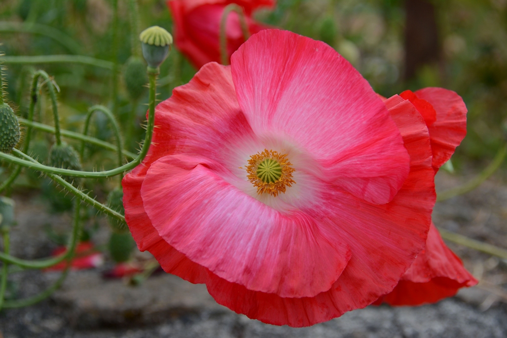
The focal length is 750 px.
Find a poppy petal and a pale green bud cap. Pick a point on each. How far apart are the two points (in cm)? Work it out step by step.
Poppy petal: pixel (240, 230), depth ≈ 19.8 cm
Pale green bud cap: pixel (155, 45), depth ≈ 20.8 cm
Gap in the image plane ≈ 5.6 cm
Depth gap = 20.8 − 19.8 = 1.0 cm
Straight-line distance = √(gap in the image plane² + depth gap²) = √(5.6² + 1.0²) = 5.7 cm
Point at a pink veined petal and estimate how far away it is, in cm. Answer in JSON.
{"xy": [362, 241], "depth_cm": 21.0}
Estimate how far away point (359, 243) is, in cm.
21.0
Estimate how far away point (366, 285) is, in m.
0.206
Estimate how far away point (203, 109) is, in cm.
22.0
